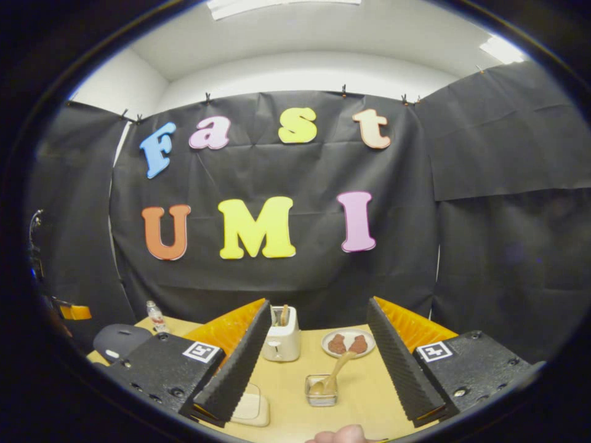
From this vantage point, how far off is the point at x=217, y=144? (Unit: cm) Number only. 96.4
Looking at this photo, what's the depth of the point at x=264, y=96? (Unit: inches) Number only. 40.0
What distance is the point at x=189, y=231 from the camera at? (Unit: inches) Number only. 36.1
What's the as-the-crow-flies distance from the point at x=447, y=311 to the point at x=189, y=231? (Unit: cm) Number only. 145.3
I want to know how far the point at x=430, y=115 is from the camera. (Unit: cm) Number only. 87.3
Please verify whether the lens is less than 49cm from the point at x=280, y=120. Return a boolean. false
